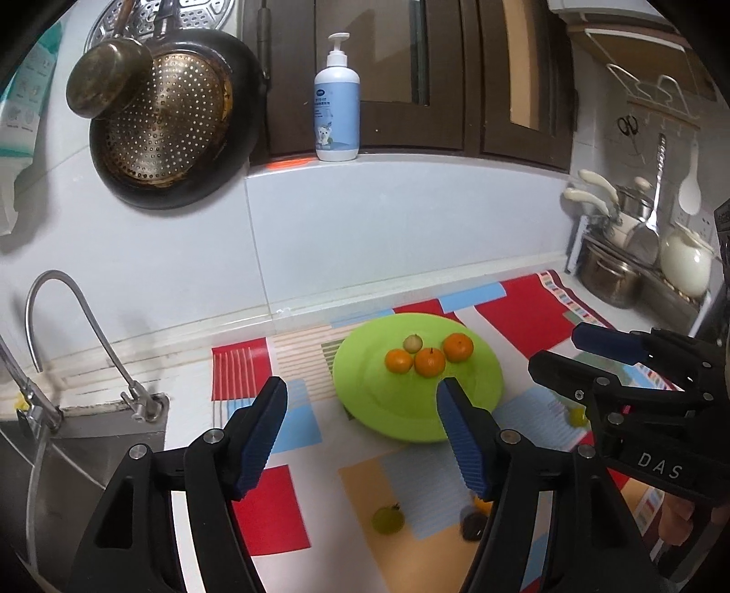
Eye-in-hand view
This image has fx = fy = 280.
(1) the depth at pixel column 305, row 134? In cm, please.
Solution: About 33.8 centimeters.
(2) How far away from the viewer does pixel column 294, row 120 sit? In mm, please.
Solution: About 322 millimeters.
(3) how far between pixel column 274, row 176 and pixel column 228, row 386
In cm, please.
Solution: About 27.6 centimeters.
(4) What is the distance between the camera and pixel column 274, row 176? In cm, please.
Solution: About 30.2 centimeters.
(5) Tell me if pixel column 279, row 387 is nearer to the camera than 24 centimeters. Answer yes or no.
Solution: Yes.
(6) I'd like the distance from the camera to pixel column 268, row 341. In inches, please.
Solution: About 15.6 inches.
